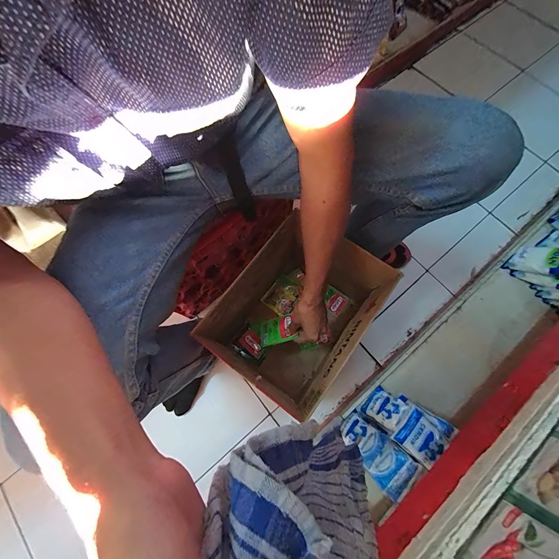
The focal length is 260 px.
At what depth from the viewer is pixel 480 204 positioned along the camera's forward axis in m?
0.837

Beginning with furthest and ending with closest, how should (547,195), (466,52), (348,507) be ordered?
(466,52) → (547,195) → (348,507)

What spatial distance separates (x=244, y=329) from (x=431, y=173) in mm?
549

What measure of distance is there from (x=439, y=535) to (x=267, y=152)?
0.446 metres

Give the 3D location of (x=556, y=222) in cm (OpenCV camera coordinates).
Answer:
(76.9, -15.8, 73.5)

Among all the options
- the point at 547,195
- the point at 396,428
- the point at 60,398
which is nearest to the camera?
the point at 60,398

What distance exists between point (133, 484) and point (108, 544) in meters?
0.026

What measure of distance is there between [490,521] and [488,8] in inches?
69.52

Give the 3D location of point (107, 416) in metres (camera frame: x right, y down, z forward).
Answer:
(-0.121, 0.096, 0.185)

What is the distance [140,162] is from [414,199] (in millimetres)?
339

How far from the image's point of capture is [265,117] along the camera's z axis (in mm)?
352

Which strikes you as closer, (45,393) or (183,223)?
(45,393)

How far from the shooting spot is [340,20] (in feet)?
0.579

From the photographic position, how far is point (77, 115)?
8.34 inches

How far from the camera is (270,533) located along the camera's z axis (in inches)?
5.92

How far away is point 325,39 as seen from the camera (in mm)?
184

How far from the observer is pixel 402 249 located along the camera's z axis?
0.772m

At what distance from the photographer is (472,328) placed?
67.7 centimetres

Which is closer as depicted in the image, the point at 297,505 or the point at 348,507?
the point at 297,505

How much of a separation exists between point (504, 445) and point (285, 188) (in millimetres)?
387

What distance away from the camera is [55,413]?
17.8 cm

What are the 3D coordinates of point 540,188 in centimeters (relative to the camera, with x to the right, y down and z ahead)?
(85.3, -29.9, 86.5)

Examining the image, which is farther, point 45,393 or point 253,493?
point 45,393
